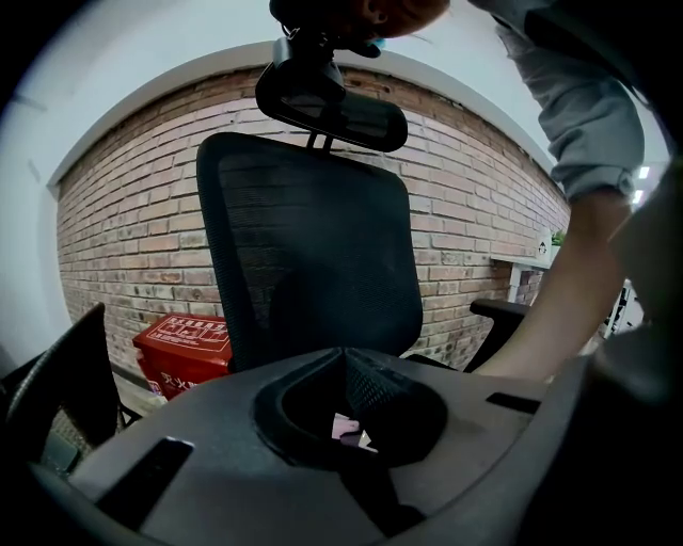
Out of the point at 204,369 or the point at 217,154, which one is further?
the point at 204,369

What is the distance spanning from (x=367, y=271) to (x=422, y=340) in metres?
0.473

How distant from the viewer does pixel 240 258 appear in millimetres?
236

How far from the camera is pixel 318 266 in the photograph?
12.41 inches

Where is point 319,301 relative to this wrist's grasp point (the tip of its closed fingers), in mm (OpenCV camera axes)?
(-48, 6, 196)

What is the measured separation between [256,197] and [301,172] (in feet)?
0.390

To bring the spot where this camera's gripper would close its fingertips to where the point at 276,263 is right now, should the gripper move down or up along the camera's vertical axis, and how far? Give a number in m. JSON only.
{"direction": "up", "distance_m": 0.066}

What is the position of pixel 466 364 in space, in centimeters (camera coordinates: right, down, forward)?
(71.6, 53.0, 69.3)

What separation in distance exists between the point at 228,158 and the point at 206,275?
16.16 inches

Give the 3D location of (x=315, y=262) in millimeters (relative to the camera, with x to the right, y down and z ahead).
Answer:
(-49, -16, 313)

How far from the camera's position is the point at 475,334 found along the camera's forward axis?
660 millimetres

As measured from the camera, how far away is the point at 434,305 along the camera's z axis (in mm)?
584

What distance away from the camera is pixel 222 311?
488 mm

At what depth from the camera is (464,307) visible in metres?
0.615

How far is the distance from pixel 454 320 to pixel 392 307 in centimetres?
46.8

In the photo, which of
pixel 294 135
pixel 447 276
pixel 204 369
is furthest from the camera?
pixel 447 276

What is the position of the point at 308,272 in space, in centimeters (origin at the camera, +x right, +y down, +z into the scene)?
(-6.0, 0.3, 30.4)

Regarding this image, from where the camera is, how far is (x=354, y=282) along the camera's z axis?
1.139ft

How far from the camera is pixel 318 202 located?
33.0cm

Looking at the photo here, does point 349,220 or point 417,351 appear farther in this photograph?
point 417,351

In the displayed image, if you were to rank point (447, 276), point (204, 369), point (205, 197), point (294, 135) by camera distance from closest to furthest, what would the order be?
point (205, 197) < point (204, 369) < point (294, 135) < point (447, 276)

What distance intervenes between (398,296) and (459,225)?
17.40 inches

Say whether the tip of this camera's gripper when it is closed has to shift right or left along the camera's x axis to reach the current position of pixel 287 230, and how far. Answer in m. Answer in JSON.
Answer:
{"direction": "left", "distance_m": 0.108}

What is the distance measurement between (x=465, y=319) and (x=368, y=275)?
0.629 metres

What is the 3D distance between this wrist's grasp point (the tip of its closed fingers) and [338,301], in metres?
0.215

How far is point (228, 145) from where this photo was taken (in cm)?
22.7

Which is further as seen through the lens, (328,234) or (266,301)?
(328,234)
